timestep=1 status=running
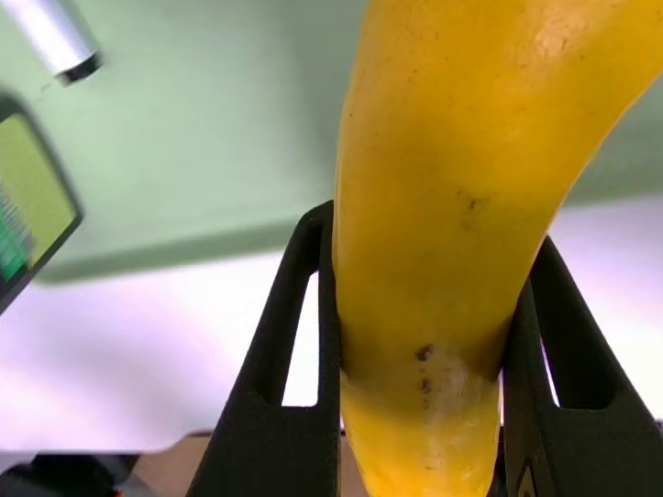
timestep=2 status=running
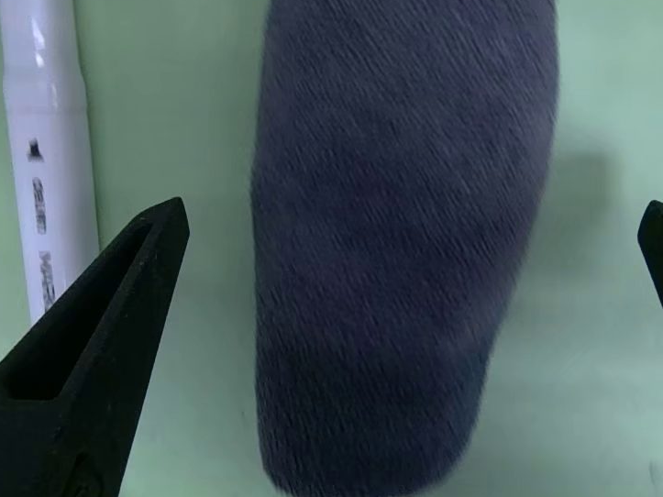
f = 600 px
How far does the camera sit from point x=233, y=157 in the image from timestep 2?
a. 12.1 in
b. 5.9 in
b
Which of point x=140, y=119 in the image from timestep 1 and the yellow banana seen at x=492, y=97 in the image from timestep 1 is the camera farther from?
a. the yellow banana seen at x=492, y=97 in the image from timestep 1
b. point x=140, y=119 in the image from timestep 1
b
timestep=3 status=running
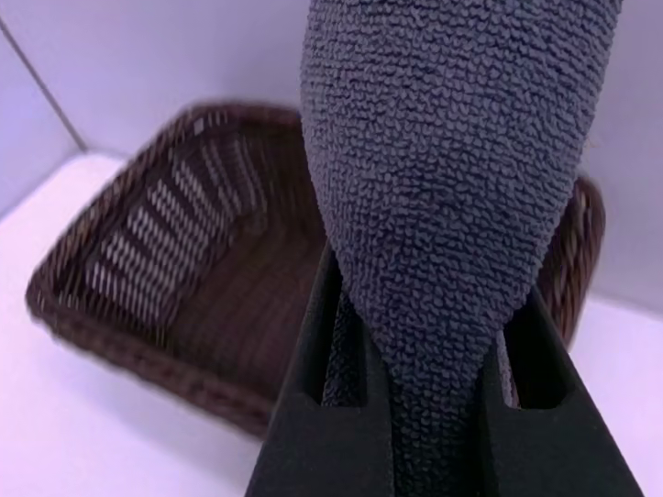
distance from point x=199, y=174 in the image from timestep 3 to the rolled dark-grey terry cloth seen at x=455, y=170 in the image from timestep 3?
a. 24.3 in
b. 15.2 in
b
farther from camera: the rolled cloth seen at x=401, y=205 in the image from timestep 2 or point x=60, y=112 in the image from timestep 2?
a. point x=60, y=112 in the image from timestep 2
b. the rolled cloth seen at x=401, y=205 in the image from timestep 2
a
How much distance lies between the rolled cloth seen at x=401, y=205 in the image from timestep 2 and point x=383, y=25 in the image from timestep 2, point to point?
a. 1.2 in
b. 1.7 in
a
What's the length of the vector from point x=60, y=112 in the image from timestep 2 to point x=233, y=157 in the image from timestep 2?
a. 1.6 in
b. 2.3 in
a
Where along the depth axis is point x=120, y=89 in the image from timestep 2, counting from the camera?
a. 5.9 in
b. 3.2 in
a
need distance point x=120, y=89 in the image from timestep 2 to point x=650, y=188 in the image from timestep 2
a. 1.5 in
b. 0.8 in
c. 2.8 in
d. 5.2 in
d
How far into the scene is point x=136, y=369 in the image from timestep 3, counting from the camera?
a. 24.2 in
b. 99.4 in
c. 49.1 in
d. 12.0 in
d
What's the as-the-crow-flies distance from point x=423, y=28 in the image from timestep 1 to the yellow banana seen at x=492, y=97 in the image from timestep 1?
0.4 in
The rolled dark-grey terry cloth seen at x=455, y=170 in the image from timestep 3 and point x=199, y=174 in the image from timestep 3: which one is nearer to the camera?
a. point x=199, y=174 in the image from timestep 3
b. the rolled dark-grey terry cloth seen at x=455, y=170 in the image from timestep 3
b
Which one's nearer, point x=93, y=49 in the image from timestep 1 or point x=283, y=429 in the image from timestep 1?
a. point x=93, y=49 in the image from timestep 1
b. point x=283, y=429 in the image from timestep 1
b
